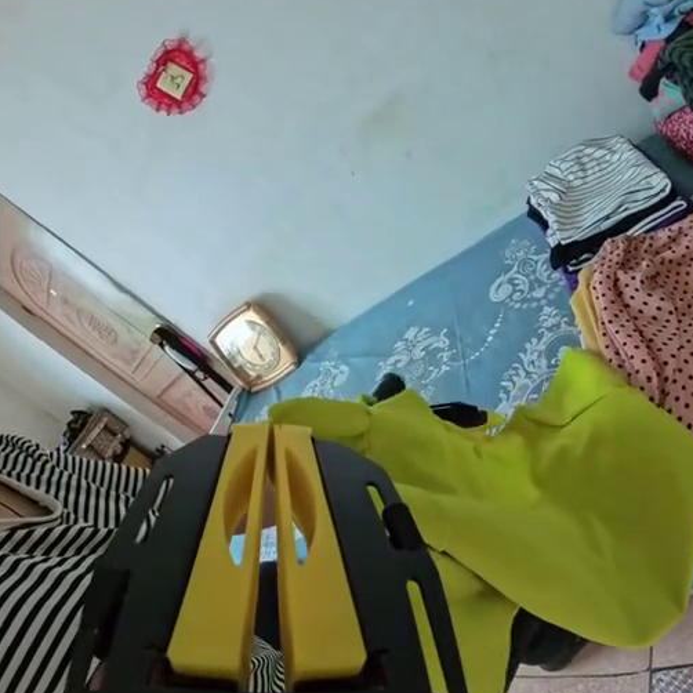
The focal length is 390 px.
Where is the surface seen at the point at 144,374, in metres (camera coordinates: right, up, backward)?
(-1.347, -0.148, -2.361)

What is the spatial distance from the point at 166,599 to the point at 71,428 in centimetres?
318.2

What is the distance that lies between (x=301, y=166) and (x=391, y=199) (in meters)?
0.311

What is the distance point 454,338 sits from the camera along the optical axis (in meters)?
1.016

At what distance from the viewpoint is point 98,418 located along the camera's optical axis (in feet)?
8.229

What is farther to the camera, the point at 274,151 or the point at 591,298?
the point at 274,151

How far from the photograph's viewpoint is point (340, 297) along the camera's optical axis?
61.90 inches

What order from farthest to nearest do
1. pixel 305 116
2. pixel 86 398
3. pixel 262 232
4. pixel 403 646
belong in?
pixel 86 398 > pixel 262 232 > pixel 305 116 > pixel 403 646

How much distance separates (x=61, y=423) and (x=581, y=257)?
3839mm

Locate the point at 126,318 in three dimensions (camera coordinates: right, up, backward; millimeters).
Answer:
(-1214, 206, -1955)

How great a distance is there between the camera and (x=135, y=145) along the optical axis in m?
1.263

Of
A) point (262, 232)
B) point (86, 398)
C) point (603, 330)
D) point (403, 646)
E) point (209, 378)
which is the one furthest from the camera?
point (86, 398)

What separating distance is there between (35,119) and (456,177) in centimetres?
164.8

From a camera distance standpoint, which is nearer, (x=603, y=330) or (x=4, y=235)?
(x=603, y=330)

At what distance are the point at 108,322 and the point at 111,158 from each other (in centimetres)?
107.7

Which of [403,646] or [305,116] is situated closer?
[403,646]

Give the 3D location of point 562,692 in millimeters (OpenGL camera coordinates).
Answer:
(562, -736, -595)

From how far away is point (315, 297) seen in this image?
1.596m

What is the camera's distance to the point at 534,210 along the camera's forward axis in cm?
91.2

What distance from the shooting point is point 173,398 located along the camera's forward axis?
2486 mm

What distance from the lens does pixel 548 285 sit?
877 millimetres

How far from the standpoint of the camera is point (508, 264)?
1056 millimetres
